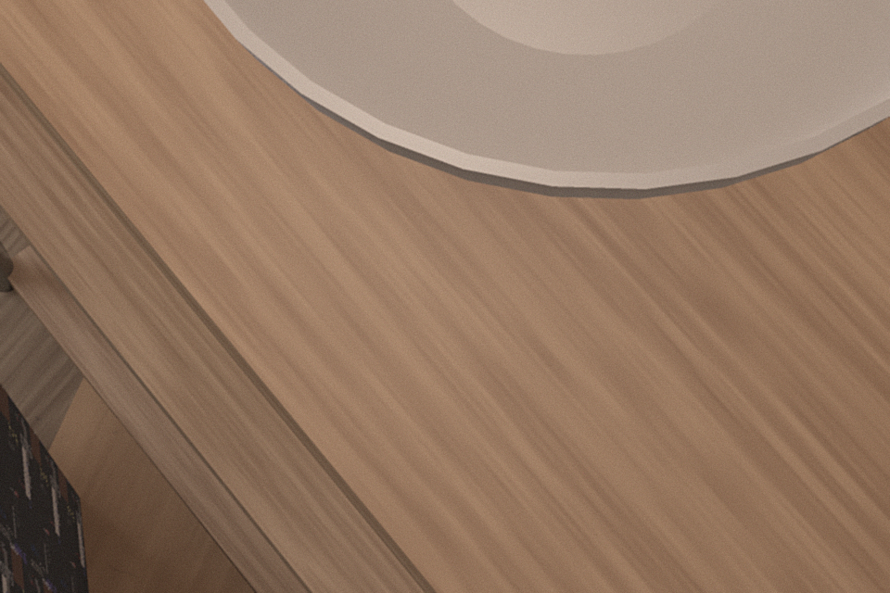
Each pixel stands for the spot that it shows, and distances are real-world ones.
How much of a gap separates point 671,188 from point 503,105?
0.07 meters

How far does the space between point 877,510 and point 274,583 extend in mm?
541

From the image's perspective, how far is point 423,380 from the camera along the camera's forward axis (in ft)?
1.40

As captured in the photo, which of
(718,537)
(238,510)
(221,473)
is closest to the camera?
(718,537)

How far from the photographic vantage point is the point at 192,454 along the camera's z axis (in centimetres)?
94.7

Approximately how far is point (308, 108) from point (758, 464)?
12.2 centimetres

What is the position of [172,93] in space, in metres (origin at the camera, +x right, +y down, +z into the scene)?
(-0.059, -0.044, 0.448)

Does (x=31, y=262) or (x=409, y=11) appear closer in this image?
(x=409, y=11)

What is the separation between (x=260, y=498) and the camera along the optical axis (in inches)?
26.74

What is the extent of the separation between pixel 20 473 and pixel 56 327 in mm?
175

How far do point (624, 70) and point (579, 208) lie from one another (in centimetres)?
3.2

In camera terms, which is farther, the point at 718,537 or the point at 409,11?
the point at 409,11

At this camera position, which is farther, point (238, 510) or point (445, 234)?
point (238, 510)

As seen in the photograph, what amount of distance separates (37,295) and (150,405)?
0.08m

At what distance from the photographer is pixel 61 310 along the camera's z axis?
969mm

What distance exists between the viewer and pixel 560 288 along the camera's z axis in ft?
1.42

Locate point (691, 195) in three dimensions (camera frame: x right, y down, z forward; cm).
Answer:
(5.2, -2.1, 44.0)

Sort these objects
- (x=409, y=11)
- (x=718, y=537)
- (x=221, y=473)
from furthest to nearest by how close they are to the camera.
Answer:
(x=221, y=473) → (x=409, y=11) → (x=718, y=537)

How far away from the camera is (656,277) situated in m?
0.43

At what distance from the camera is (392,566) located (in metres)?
0.67

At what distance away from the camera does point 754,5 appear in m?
0.45

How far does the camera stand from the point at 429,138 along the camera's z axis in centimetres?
40.9

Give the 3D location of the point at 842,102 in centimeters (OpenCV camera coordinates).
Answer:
(7.8, -3.8, 40.9)
